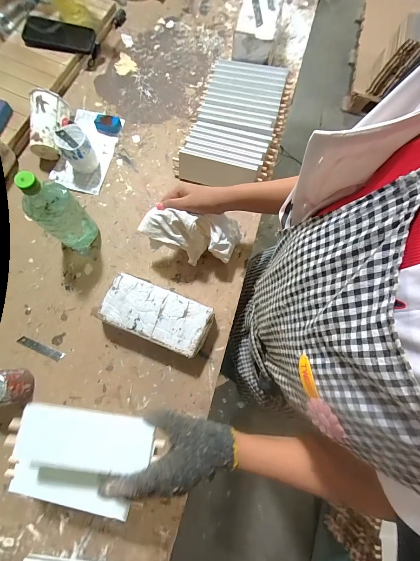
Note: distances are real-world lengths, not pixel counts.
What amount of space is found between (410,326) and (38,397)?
1.998ft

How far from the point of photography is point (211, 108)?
641mm

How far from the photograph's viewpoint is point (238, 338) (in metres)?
0.640

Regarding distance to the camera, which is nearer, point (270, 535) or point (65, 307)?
point (65, 307)

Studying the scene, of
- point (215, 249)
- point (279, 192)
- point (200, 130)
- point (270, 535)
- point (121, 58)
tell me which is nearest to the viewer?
point (279, 192)

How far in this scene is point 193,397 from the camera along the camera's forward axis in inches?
20.18

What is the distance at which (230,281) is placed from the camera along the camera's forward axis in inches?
22.62

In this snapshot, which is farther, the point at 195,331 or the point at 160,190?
the point at 160,190

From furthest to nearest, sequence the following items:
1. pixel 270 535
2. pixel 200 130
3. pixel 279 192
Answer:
pixel 270 535 > pixel 200 130 > pixel 279 192

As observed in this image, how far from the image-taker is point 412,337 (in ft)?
0.573

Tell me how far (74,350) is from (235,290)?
0.355 m

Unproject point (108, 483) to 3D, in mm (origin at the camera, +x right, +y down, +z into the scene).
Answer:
(-121, 243, 317)

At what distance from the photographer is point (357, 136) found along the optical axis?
20.9 cm

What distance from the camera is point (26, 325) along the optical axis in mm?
549

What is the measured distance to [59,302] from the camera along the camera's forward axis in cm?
56.5

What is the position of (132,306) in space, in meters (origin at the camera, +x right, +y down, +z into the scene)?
(-0.148, 0.049, 0.499)

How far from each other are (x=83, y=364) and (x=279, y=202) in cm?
48.9

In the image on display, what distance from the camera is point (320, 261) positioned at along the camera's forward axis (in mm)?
251

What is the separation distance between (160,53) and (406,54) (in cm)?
162.8

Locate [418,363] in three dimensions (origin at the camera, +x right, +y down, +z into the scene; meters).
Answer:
(0.136, 0.054, 0.172)

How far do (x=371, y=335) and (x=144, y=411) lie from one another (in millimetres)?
449

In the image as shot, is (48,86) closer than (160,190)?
No

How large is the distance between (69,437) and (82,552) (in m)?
0.272
